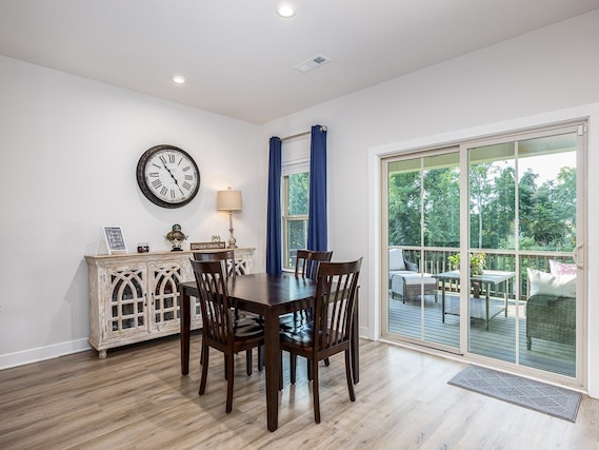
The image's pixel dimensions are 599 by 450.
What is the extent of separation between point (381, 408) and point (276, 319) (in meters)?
0.99

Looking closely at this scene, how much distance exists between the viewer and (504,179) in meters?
2.88

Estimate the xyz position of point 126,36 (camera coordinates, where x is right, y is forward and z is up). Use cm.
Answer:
(-139, 283, 152)

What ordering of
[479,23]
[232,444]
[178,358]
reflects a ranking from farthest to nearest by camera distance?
[178,358]
[479,23]
[232,444]

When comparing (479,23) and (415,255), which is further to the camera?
(415,255)

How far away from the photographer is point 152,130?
13.5ft

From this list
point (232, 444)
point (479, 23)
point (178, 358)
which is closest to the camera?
point (232, 444)

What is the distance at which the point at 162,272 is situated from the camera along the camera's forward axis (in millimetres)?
3728

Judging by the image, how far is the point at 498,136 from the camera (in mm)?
2892

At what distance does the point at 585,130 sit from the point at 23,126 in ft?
15.8

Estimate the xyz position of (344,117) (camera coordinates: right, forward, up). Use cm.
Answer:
(54, 402, 127)

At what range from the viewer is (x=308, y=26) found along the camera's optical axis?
8.71 feet

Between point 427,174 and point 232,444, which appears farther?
point 427,174

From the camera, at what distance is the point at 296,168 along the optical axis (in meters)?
4.72

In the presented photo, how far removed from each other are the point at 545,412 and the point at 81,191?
4.42 metres

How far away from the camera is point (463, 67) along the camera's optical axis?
9.96 ft

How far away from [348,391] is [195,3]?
295 centimetres

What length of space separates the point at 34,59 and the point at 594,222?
16.0 ft

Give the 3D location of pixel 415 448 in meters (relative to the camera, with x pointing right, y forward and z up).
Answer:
(0.65, 1.90, -1.26)

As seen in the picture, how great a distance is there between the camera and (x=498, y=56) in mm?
2827

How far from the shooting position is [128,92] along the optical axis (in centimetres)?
392

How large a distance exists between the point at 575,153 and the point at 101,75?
435cm

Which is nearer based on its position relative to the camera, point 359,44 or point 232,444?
point 232,444
